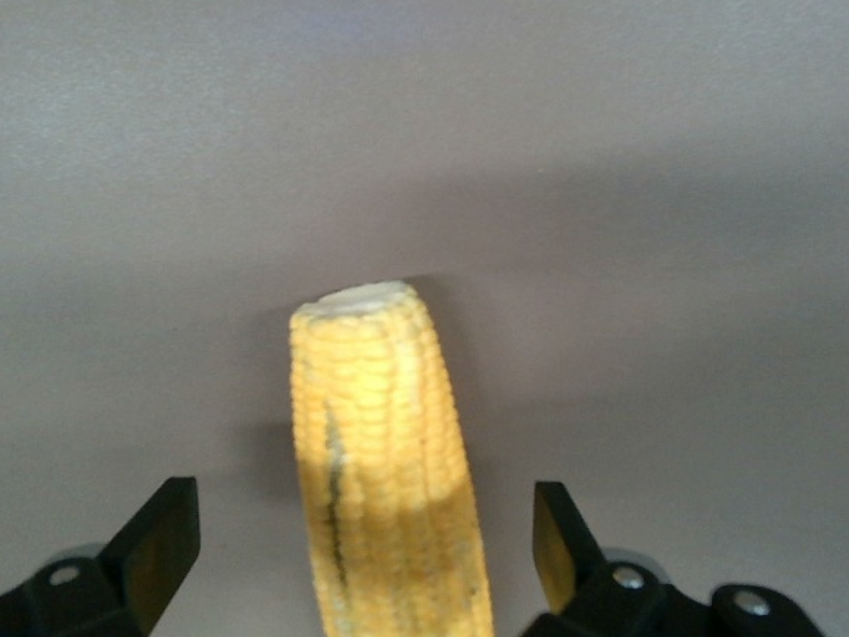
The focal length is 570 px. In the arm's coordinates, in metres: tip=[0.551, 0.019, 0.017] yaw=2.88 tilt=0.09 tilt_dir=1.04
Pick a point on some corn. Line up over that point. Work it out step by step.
Corn: at (394, 531)
Spot straight below the gripper: (371, 494)
Gap right in the image ≈ 0.007 m
Gap up in the image ≈ 0.005 m, ignoring height (the point only appears below the landing spot because of the viewpoint)
Image right, in the arm's axes = (cos(yaw), sin(yaw)) = (cos(2.88), sin(2.88)) = (-0.966, 0.259)
Image up, in the arm's axes = (-sin(yaw), cos(yaw)) = (-0.259, -0.966)
Move = gap right × image right + gap up × image up = 0.007 × (-0.966, 0.259) + 0.005 × (-0.259, -0.966) = (-0.008, -0.003) m
Target = tip + move = (0.551, 0.019) + (-0.008, -0.003) = (0.543, 0.016) m
Distance to move = √((-0.008)² + (-0.003)²) = 0.009 m
Lined up already (within 0.02 m)? 0.009 < 0.02, so yes
